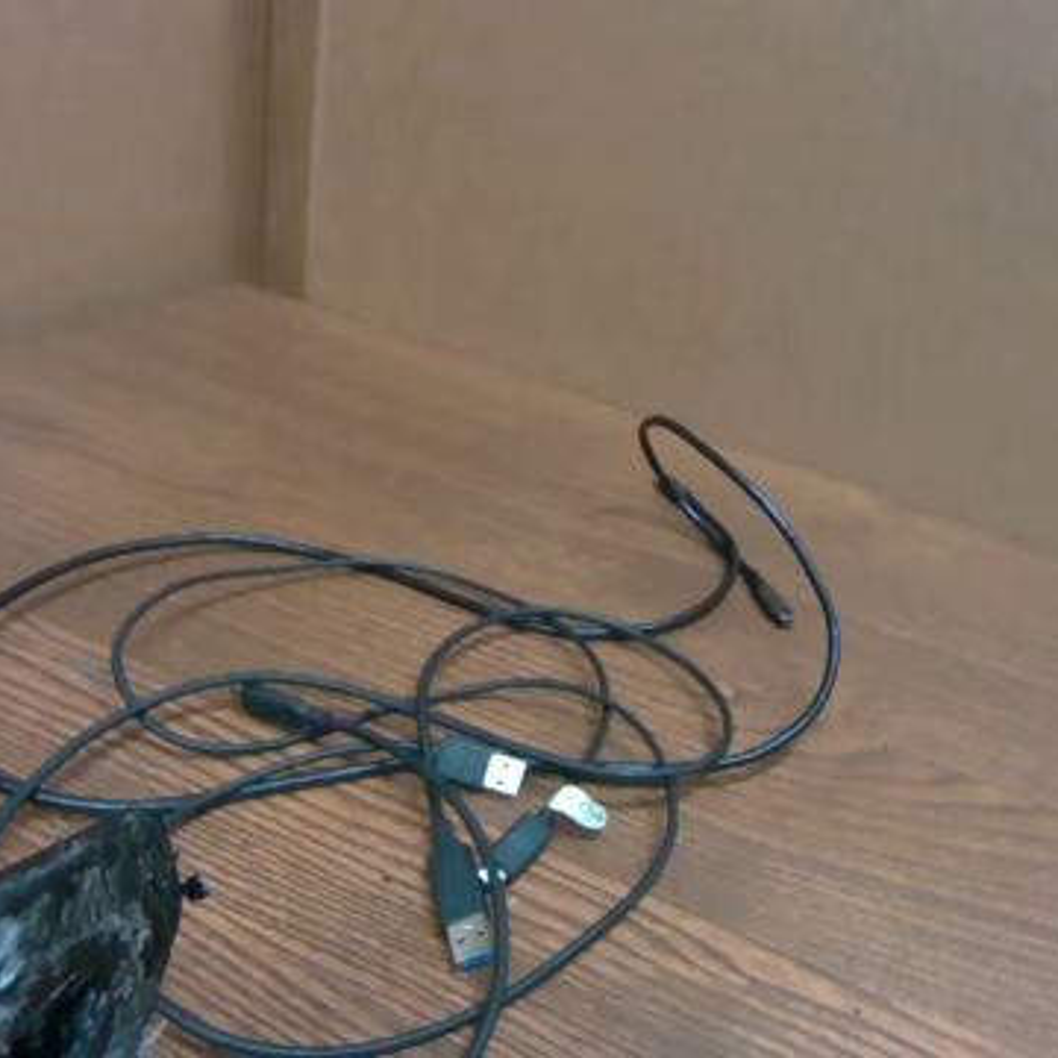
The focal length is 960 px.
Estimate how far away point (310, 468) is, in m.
0.51
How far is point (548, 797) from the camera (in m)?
0.33
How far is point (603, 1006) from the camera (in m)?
0.27
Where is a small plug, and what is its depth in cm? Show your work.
Position in the image: (471, 765)
Edge pixels: (440, 754), (521, 781)
Apparent size = sqrt((521 - 440)^2 + (781 - 754)^2) = 85 px
Real size: about 3.0 cm
Distance = focal length * real size / apparent size = 960 * 3.0 / 85 = 33.9 cm
